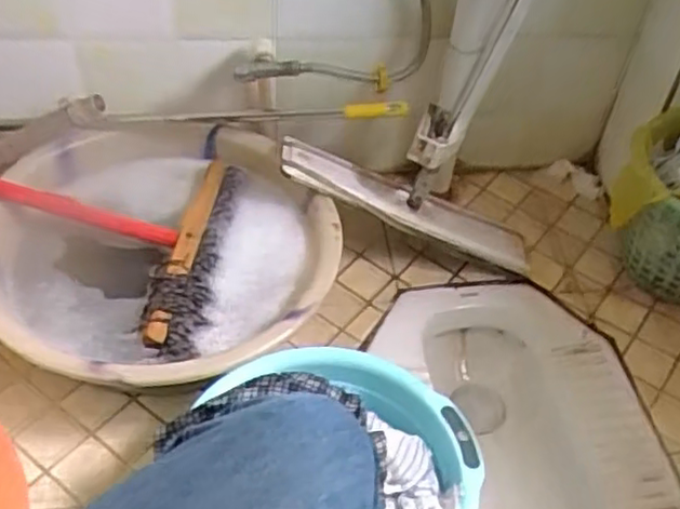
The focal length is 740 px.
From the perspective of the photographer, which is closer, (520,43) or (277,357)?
(277,357)

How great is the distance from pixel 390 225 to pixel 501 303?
229 mm

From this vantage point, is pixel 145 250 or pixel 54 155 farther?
pixel 54 155

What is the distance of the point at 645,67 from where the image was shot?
1.315 metres

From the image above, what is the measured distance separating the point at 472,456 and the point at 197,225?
1.672ft

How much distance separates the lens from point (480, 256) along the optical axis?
1.169 metres

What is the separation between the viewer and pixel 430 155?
3.583ft

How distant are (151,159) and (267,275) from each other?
1.028 ft

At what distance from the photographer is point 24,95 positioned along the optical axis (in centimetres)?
119.2

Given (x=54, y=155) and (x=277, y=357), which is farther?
(x=54, y=155)

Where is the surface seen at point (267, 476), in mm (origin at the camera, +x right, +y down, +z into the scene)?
(-41, 124, 409)

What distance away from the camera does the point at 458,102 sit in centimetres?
117.5

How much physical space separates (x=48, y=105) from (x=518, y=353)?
33.88 inches

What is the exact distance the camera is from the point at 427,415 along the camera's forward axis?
34.85 inches

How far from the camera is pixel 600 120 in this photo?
137.3 cm

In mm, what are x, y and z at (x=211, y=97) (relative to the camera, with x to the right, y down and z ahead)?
(-200, -244, 1155)

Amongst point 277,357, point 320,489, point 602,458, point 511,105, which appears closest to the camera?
point 320,489

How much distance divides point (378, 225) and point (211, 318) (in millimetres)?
312

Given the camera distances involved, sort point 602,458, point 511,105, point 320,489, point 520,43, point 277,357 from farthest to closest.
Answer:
point 511,105
point 520,43
point 602,458
point 277,357
point 320,489

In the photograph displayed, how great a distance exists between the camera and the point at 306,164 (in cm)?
111.2

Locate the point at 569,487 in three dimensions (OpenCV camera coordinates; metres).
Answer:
(0.319, 0.325, 1.009)

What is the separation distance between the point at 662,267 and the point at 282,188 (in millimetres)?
606

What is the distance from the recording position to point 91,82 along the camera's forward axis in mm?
1134
